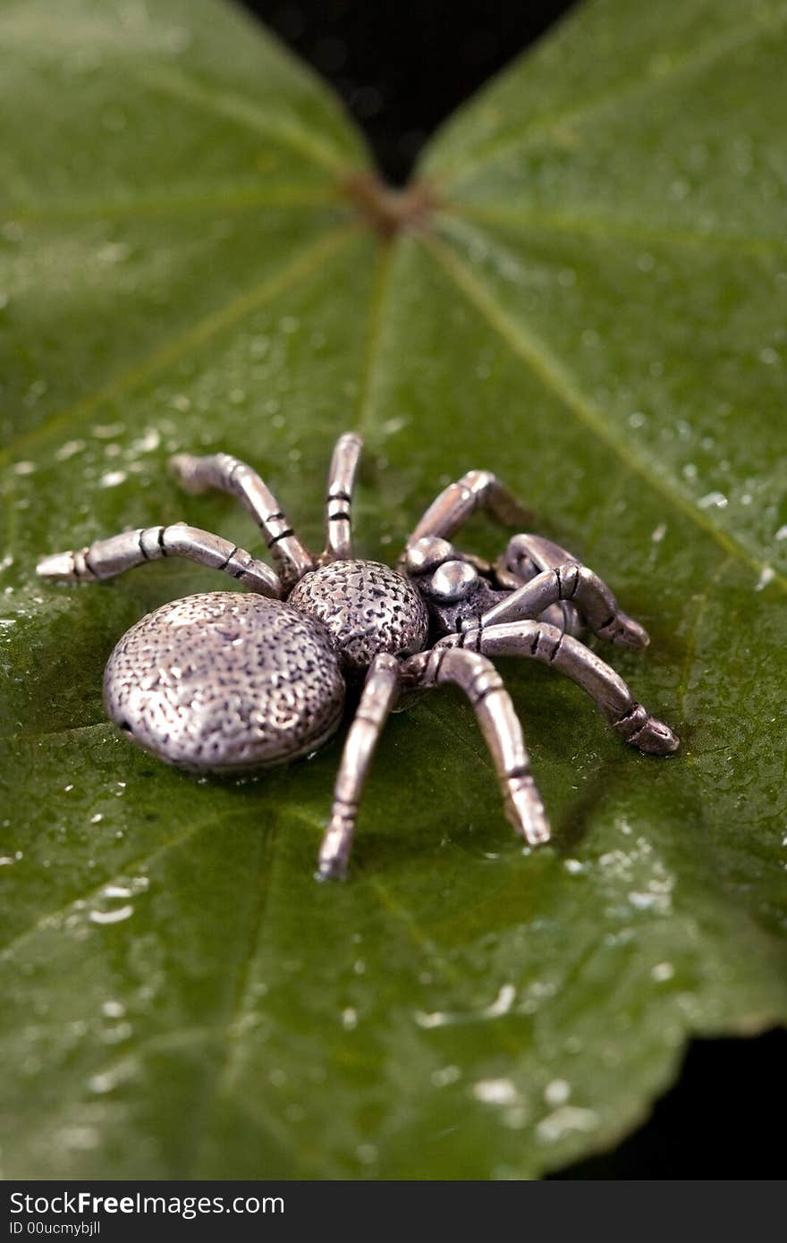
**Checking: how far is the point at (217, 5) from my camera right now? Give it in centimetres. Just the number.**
16.3

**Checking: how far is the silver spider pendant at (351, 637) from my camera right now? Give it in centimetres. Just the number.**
11.9

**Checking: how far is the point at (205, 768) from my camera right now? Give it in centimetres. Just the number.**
11.4

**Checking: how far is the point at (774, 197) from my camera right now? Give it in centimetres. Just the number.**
14.8

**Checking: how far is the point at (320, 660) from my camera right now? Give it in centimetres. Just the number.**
11.6

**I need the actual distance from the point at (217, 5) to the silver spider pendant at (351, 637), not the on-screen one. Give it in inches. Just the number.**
2.8

